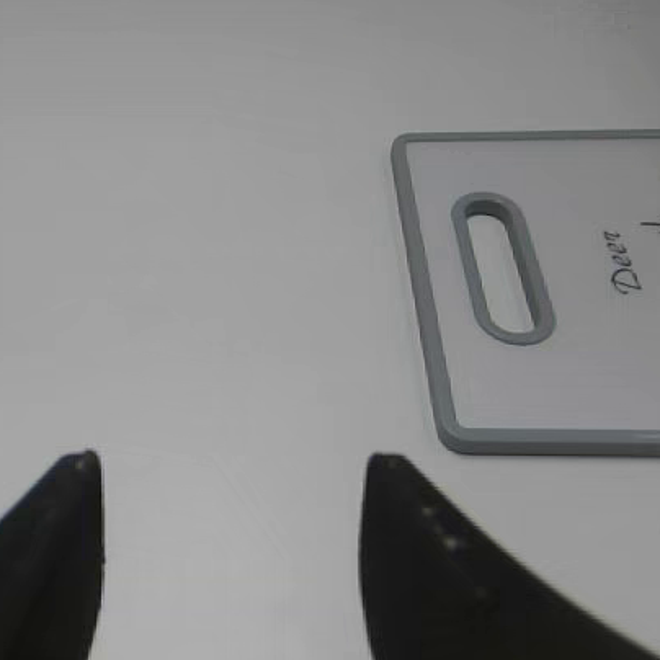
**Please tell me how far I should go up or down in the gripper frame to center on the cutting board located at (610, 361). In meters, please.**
Down by 0.098 m.

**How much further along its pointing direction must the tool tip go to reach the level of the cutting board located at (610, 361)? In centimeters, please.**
About 26.8 cm.

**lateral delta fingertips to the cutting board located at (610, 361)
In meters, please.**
Right by 0.193 m.

